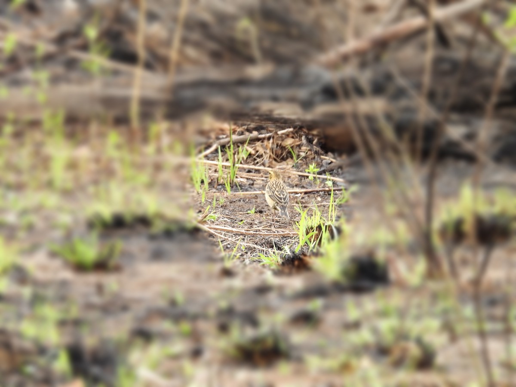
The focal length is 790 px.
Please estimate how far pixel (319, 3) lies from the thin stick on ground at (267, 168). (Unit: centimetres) Approx. 114.9 centimetres.
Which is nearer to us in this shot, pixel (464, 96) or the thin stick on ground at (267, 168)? Pixel (464, 96).
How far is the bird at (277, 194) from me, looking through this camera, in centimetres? Approx. 253.7 centimetres.
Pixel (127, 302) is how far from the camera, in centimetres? Approx. 134.8 centimetres.
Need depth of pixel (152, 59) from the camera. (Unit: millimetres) Approx. 1328 millimetres.
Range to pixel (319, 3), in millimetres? Approx. 1317 millimetres.
